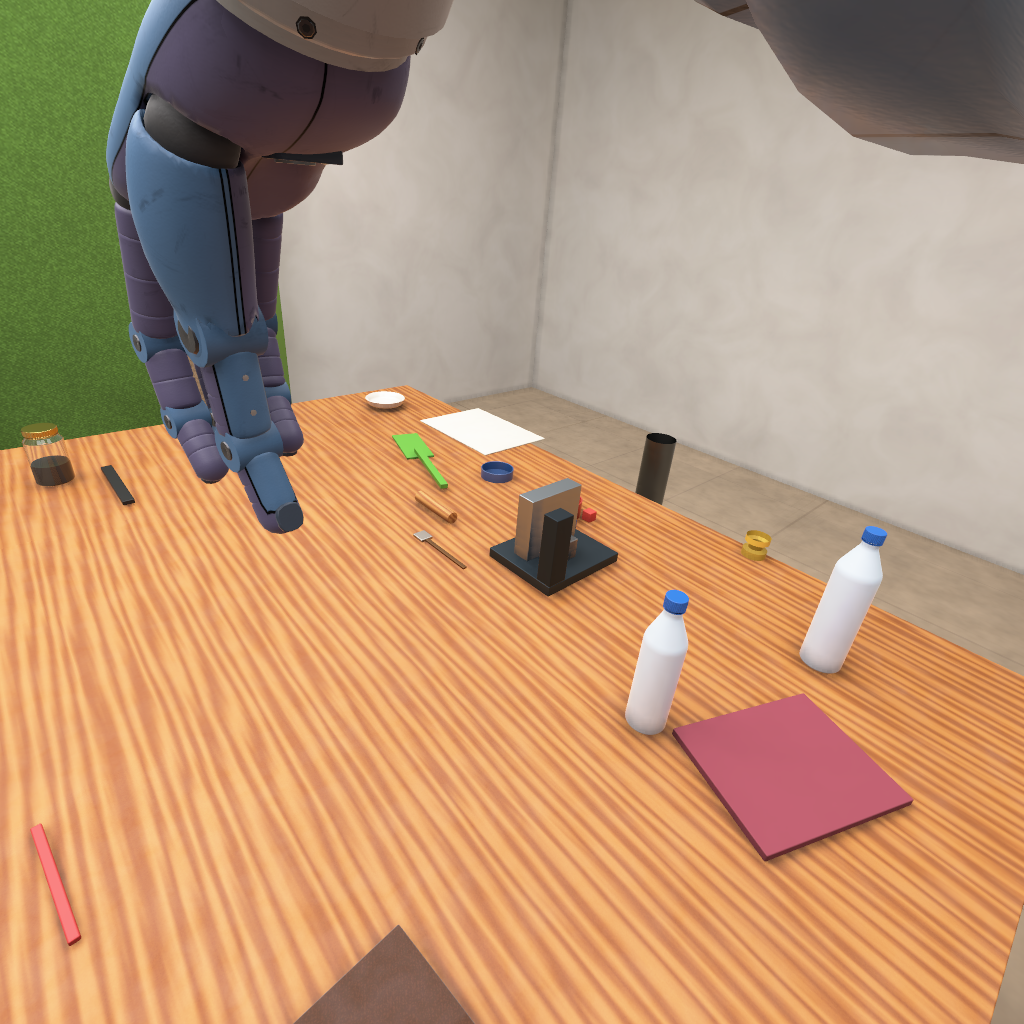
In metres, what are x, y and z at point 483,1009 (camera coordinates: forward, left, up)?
(0.611, 0.030, -0.528)

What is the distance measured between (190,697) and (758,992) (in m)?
0.89

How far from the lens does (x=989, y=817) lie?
0.86m

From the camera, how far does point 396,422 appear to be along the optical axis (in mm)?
2117

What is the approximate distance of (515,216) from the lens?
174.44 inches

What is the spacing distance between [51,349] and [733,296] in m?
3.69

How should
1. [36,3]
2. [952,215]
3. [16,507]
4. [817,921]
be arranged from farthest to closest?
1. [952,215]
2. [36,3]
3. [16,507]
4. [817,921]

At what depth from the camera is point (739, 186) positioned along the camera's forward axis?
3.50 m

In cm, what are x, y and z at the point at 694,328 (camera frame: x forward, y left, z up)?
(397.0, -125.9, 126.6)

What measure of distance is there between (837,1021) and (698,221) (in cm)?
405.7

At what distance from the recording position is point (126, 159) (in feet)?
0.49

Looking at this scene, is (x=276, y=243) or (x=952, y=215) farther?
(x=952, y=215)

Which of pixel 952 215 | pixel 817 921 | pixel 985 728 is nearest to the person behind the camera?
pixel 817 921

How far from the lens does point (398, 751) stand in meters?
0.88

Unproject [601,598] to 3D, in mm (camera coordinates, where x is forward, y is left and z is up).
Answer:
(1265, -197, -190)

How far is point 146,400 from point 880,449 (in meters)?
3.95

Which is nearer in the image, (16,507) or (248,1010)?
(248,1010)

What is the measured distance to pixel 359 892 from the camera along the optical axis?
0.70m

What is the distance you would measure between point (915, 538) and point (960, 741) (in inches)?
107.97

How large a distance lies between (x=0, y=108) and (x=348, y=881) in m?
2.91

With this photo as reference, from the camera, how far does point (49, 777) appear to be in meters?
0.80

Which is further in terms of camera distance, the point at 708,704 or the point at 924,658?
the point at 924,658

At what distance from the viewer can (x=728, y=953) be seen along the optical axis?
675mm
